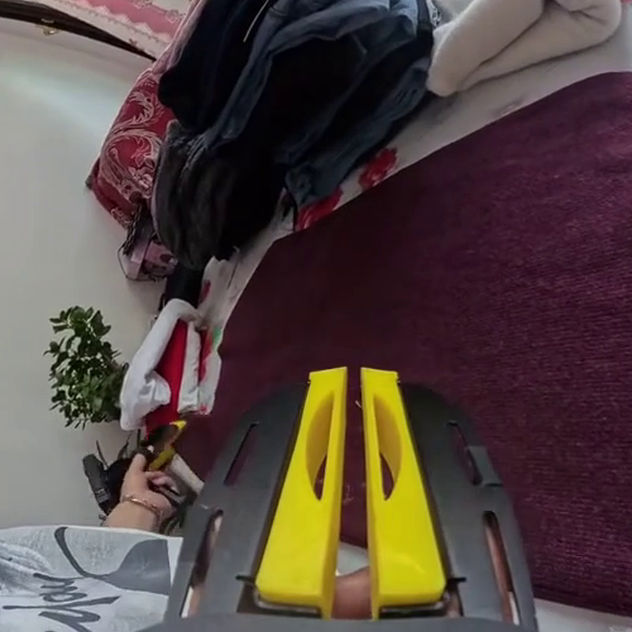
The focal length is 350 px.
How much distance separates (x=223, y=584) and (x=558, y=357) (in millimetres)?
278

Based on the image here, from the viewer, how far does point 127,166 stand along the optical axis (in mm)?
1398

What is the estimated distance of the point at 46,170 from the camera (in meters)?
1.484

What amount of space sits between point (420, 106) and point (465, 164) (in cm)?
22.8

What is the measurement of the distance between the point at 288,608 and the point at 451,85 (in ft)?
1.863

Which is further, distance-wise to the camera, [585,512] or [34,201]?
[34,201]

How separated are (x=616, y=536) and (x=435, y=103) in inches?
24.02

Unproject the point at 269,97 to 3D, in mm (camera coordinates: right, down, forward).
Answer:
(-71, -331, 490)

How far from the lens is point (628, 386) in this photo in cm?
18.4

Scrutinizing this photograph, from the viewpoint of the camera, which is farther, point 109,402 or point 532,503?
point 109,402

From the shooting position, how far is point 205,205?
2.633 ft

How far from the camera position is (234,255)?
1064 millimetres

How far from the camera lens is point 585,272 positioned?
0.239 meters

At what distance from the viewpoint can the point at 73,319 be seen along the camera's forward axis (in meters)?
1.123

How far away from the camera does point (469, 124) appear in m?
0.436

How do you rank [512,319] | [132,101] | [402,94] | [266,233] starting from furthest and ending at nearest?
[132,101] → [266,233] → [402,94] → [512,319]

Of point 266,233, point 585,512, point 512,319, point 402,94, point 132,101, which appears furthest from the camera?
point 132,101

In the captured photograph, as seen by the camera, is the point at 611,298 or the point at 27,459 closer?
the point at 611,298

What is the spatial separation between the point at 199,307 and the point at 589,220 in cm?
117.4

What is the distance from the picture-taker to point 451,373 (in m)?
0.316

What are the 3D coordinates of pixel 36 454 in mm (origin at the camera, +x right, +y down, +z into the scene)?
(-1273, 555, 1222)

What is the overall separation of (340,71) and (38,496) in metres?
1.841

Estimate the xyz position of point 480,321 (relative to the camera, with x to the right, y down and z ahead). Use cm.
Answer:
(15.3, 0.1, 30.9)
